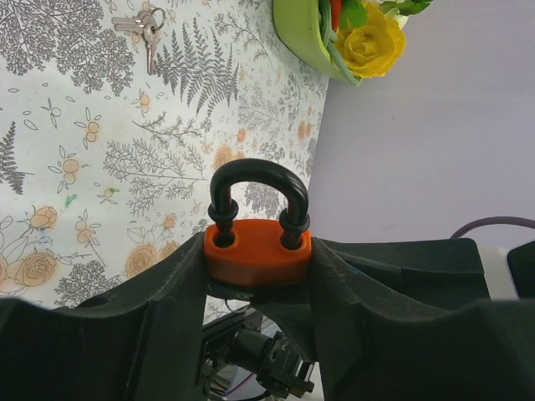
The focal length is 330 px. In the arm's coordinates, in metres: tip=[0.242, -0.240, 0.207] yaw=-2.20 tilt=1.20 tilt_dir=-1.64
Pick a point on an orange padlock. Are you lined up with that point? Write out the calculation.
Orange padlock: pixel (257, 251)
Where the gripper would land if lowered straight down: (13, 189)
Error right in the image ≈ -0.021 m (measured parallel to the ground, though from here the point appears right of the landing spot)
Error up in the image ≈ 0.008 m (measured parallel to the ground, though from here the point appears below the landing spot)
Image right, in the arm's axes = (cos(yaw), sin(yaw)) = (cos(-2.20), sin(-2.20)) = (-0.589, -0.808)
Image up, in the arm's axes = (-sin(yaw), cos(yaw)) = (0.808, -0.589)
Move = error right × image right + error up × image up = -0.021 × (-0.589, -0.808) + 0.008 × (0.808, -0.589) = (0.019, 0.012) m
New position = tip + move = (0.242, -0.240) + (0.019, 0.012) = (0.261, -0.228) m
Distance to move = √(0.019² + 0.012²) = 0.022 m
Lined up (within 0.02 m)? 0.022 ≥ 0.02, so no
